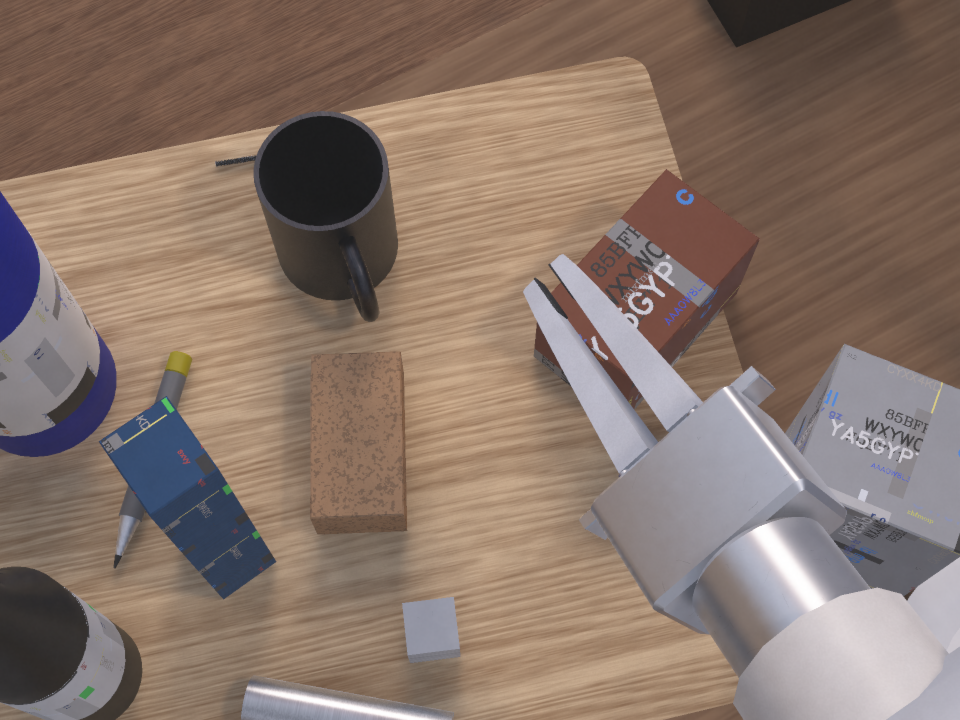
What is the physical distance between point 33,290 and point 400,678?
0.937ft

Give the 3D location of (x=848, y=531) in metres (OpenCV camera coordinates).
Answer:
(0.165, 0.077, 0.630)

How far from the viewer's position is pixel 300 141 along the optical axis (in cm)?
80.8

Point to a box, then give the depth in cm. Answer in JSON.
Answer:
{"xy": [358, 443], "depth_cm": 78.1}

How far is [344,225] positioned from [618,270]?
15.2 cm

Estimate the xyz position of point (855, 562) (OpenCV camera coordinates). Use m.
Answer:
(0.177, 0.096, 0.665)

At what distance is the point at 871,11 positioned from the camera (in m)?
0.925

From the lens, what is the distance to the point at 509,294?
854mm

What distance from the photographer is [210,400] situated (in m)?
0.830

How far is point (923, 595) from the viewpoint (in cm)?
77.1

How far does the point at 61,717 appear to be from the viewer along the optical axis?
2.328 ft

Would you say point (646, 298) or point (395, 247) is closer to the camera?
point (646, 298)

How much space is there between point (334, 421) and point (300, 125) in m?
0.168

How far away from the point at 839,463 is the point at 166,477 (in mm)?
294

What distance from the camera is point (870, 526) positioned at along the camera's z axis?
612mm

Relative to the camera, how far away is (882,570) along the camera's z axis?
65.9 cm

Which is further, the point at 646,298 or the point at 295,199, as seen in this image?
the point at 295,199

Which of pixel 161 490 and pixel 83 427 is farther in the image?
pixel 83 427
